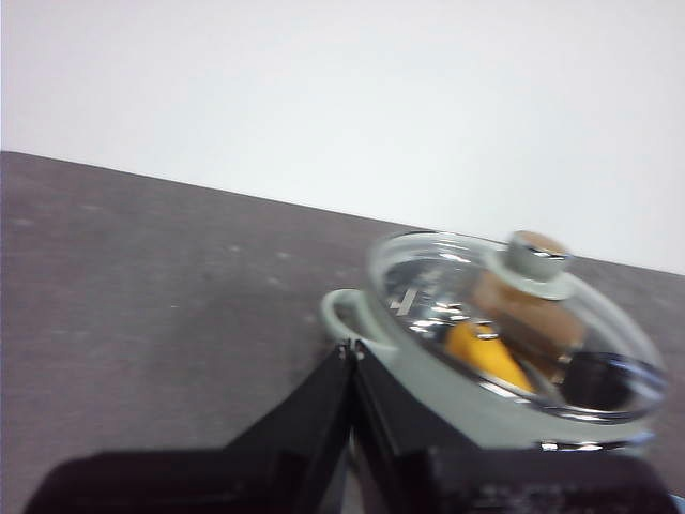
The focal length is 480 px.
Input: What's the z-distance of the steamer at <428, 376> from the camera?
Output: Somewhere near 302 mm.
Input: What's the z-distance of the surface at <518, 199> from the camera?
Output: Somewhere near 933 mm.
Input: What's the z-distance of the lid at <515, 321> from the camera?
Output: Somewhere near 400 mm.
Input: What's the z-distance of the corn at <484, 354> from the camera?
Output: Somewhere near 408 mm.
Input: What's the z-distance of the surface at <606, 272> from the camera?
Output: Somewhere near 933 mm.
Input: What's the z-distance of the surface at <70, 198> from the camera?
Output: Somewhere near 627 mm.
